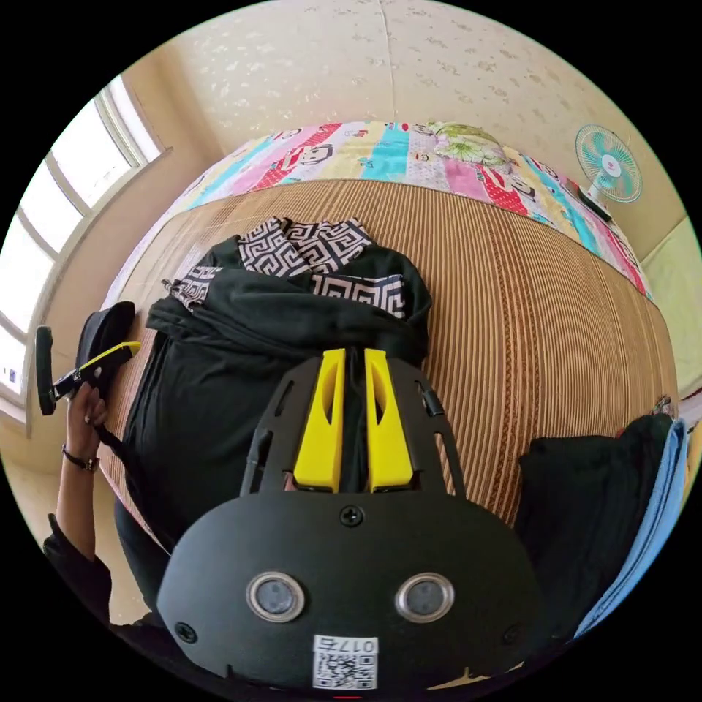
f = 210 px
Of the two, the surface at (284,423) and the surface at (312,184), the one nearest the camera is the surface at (284,423).
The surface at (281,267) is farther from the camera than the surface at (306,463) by 0.18 meters.
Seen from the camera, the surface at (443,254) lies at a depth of 0.25 meters.
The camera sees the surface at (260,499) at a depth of 0.05 meters.
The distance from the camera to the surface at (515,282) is 0.23 meters.
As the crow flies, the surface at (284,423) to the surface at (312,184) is 0.49 meters.
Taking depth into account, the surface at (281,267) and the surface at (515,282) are 0.33 meters apart.
